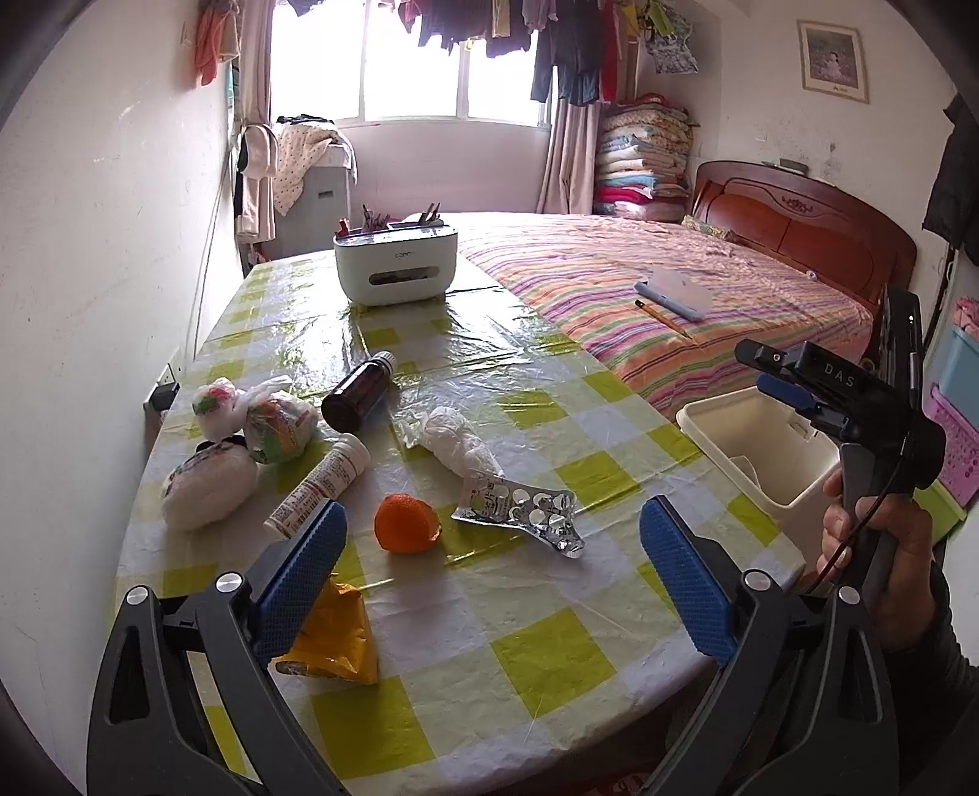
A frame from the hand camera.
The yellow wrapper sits 161 mm from the camera.
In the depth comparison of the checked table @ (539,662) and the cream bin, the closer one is the checked table.
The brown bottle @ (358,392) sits 331 mm from the camera.
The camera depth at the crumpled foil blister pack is 260 mm.
